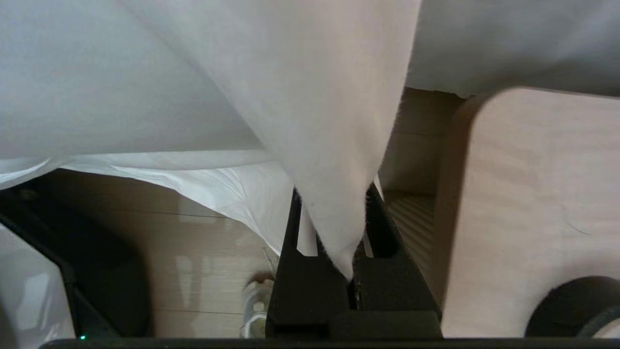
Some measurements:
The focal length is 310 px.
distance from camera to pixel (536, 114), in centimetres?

Approximately 13.3 centimetres.

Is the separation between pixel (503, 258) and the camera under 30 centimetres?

yep

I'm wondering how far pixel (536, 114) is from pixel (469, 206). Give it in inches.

Around 1.9 inches.

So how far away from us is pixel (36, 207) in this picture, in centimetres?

I'd say 44.2 centimetres.

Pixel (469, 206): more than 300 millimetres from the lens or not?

nope

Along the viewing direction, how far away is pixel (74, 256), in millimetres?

That's 428 millimetres.

